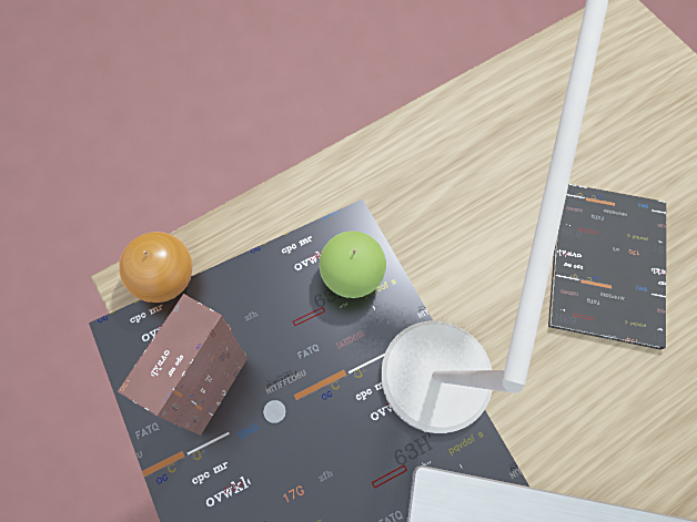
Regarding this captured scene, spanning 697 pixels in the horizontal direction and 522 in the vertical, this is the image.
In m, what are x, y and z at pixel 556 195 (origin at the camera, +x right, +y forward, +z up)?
(0.114, 0.336, 0.036)

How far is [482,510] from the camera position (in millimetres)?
597

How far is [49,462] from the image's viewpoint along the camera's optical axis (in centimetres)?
135.1

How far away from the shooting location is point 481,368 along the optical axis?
63.9 centimetres

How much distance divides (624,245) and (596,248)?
32mm

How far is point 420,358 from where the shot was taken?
25.21 inches

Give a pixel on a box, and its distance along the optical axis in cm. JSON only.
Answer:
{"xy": [187, 367], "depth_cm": 47.1}

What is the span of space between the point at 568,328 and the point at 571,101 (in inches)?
15.19

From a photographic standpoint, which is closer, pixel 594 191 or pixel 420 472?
pixel 420 472

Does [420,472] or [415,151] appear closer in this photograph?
[420,472]

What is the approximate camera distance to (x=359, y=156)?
2.440 ft

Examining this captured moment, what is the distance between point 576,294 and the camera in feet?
2.229

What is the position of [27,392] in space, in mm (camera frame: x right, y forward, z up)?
(-753, 1402, -309)

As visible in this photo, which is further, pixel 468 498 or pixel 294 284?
pixel 294 284

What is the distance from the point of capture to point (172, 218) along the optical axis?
5.151ft

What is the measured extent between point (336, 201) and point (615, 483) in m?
0.416

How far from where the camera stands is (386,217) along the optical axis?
2.350ft

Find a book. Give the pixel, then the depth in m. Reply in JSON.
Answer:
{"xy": [610, 267], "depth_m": 0.692}

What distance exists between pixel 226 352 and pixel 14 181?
1.332 meters

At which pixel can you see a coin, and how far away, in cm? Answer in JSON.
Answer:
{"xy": [274, 411], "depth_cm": 63.1}
